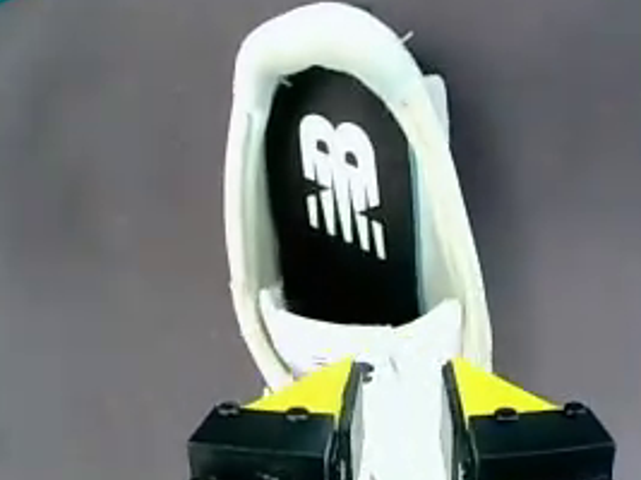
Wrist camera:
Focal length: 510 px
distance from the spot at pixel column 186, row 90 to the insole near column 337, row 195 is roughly 4.1 inches
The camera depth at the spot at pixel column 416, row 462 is 6.4 inches.
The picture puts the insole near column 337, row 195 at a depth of 7.9 inches.
